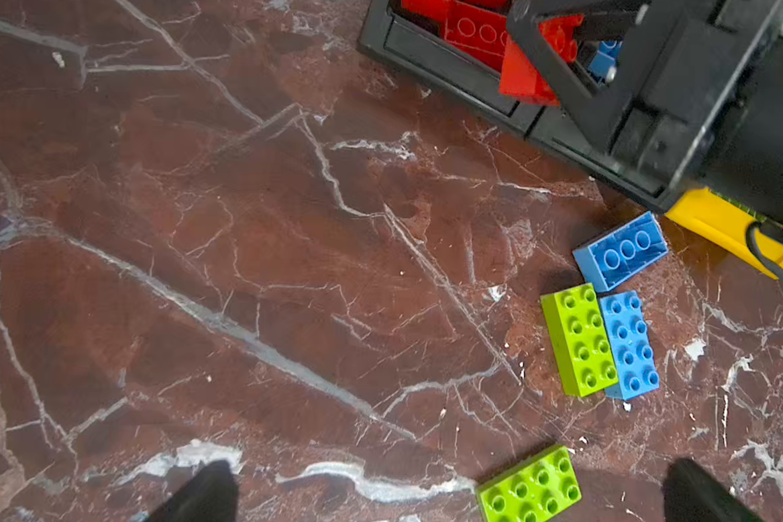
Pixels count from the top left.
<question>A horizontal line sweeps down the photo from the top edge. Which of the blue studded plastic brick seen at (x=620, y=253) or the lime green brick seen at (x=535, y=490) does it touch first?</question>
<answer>the blue studded plastic brick</answer>
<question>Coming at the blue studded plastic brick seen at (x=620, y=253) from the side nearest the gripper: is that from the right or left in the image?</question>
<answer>left</answer>
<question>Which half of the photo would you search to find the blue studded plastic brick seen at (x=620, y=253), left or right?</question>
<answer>right</answer>
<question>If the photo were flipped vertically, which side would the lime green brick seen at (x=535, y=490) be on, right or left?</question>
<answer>right</answer>
